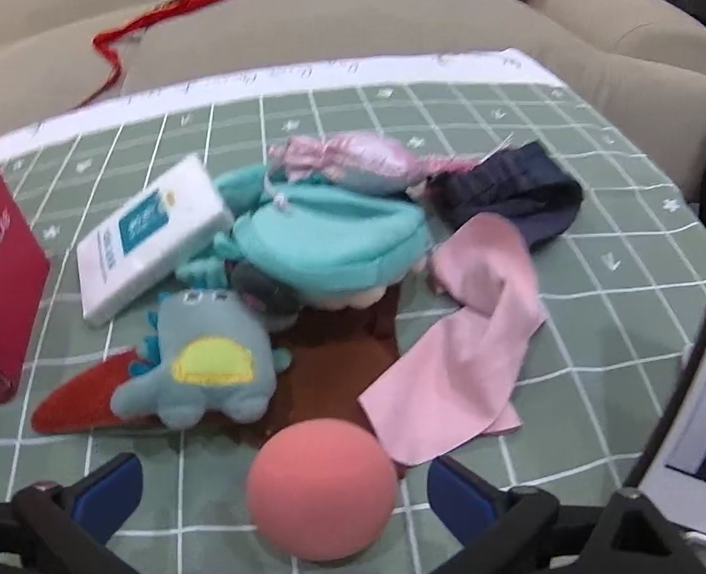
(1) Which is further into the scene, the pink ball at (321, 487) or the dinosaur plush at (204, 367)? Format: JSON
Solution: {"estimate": "dinosaur plush"}
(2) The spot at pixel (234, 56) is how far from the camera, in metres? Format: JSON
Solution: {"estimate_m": 0.543}
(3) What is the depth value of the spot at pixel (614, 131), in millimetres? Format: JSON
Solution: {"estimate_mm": 397}
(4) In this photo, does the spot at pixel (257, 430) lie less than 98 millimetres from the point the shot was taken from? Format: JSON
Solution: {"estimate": false}
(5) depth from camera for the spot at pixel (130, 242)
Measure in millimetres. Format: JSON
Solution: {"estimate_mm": 244}
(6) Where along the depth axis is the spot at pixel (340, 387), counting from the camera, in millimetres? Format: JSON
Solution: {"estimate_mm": 210}
